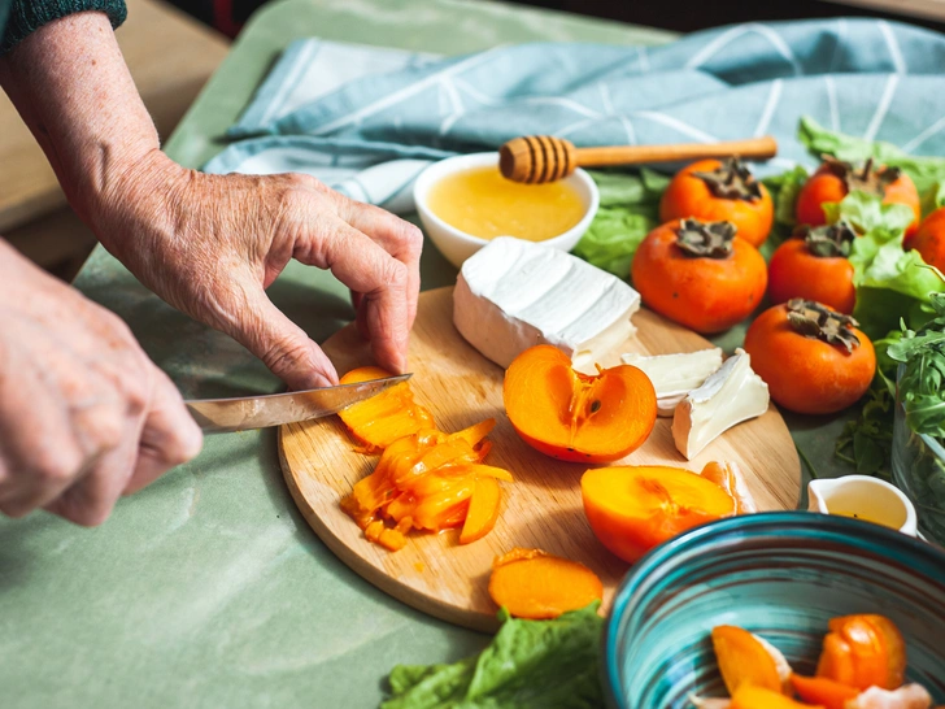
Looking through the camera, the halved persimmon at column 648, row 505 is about 559 millimeters away.
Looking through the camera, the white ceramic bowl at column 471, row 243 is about 714 millimeters away.
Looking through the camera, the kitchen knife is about 602 millimeters away.
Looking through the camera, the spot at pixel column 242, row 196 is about 628 millimeters away.
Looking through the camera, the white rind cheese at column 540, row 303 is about 670 millimeters away.
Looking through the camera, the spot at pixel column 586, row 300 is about 675 millimeters away.
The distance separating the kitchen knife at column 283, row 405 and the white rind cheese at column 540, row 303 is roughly 146 millimeters.
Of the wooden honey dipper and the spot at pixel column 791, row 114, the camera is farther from the spot at pixel column 791, row 114.
